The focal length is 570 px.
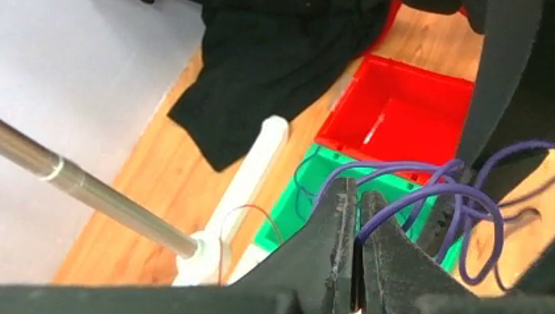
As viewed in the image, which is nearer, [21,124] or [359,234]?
[359,234]

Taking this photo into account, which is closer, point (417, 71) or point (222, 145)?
point (417, 71)

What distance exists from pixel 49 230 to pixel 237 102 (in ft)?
0.95

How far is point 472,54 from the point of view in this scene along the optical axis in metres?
0.65

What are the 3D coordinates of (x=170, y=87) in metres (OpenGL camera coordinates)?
(-0.151, 0.101, -0.852)

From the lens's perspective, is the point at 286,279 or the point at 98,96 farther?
the point at 98,96

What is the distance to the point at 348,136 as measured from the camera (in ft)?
2.09

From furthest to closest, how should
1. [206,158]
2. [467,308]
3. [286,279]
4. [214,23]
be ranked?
[214,23] → [206,158] → [286,279] → [467,308]

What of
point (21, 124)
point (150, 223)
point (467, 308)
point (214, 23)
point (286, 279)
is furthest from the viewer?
point (214, 23)

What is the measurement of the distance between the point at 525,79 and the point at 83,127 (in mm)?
688

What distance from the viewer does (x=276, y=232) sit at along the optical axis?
0.58m

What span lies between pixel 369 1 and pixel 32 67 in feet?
1.29

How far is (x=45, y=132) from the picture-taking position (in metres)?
0.73

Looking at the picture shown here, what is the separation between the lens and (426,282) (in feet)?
0.27

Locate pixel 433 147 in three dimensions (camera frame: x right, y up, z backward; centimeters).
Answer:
(17.4, 1.1, -62.1)

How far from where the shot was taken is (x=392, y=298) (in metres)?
0.08

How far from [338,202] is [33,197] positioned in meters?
0.69

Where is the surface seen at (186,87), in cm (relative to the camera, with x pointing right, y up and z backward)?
(-12.7, 10.0, -83.8)

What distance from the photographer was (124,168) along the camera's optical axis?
2.706 feet

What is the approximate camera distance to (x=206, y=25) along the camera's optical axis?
85.9 cm

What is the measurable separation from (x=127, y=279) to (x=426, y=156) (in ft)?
1.29

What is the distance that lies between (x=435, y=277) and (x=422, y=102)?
57.0cm

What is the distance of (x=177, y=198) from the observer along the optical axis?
29.84 inches
